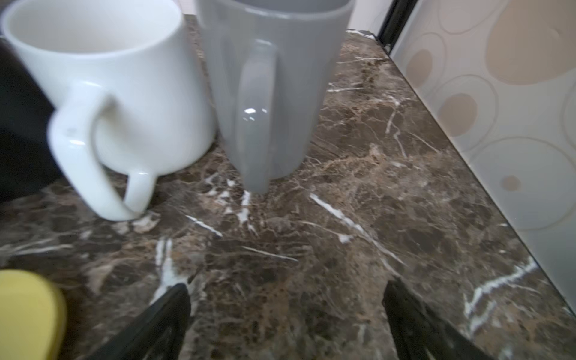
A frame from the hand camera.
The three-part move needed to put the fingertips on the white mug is 8.0 cm to the left, 9.2 cm up and 4.4 cm forward.
